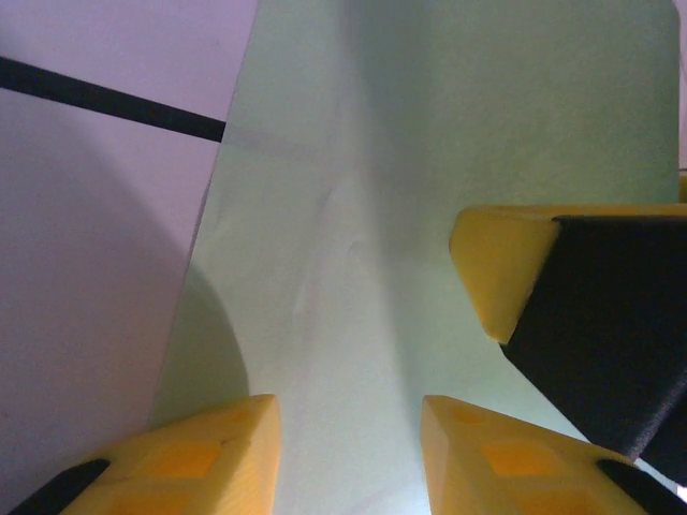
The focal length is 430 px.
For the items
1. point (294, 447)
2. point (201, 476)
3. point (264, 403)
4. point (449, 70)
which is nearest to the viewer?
point (201, 476)

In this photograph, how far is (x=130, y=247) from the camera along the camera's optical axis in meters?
0.071

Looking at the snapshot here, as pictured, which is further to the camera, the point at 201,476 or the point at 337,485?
the point at 337,485

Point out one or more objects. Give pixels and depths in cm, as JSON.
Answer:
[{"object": "paper", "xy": [355, 215], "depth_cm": 11.0}]

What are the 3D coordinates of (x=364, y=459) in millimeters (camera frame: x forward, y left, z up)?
(130, -7, -61)

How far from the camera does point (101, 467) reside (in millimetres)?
62

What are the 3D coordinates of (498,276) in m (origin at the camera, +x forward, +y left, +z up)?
(0.104, -0.038, -0.004)

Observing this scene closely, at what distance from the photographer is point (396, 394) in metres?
0.138

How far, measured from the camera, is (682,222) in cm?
7.7

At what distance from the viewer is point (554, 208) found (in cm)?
11.2

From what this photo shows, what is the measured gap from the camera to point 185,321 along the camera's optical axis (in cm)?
8.0

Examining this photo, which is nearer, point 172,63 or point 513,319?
point 172,63

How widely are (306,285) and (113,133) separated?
2.03 inches

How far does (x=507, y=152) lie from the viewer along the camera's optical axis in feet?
0.541

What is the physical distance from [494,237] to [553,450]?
0.180 ft

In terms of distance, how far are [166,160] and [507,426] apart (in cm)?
7.6

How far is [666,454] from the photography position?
0.094m
